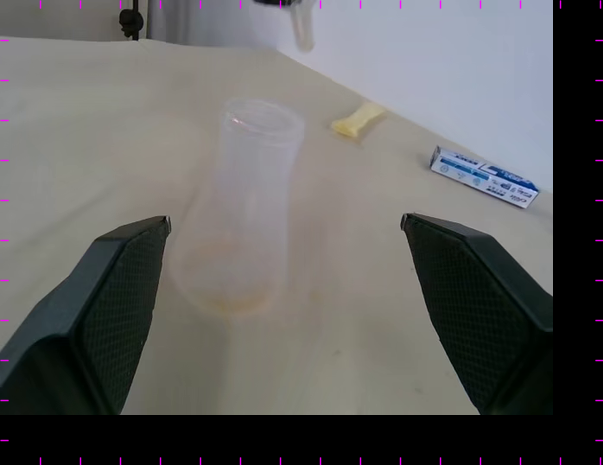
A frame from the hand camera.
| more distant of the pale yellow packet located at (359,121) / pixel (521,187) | The pale yellow packet located at (359,121). |
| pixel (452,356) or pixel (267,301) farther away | Pixel (267,301). |
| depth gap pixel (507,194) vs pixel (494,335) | 0.465m. |
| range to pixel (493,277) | 0.065m. |
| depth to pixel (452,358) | 0.077m. |
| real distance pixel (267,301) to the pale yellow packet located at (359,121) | 0.463m. |
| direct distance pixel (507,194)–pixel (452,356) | 0.563m. |
